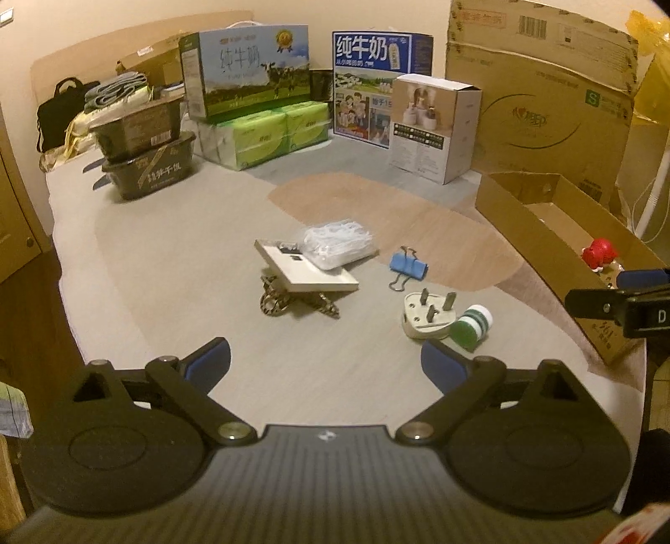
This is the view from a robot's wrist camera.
**What depth would a depth sensor at the camera report for the white plug at (x=427, y=318)? (Unit: centimeters) Roughly is fine. Don't use digits.**
Twenty-seven centimetres

**The spot at pixel (x=373, y=277) — depth? (Unit: centimeters) Roughly is fine. Don't use digits.**
Thirty-five centimetres

**Distance of the spot at pixel (x=192, y=17) from the lens? (Unit: centimeters) Roughly is fine. Don't use digits.**
One hundred eighteen centimetres

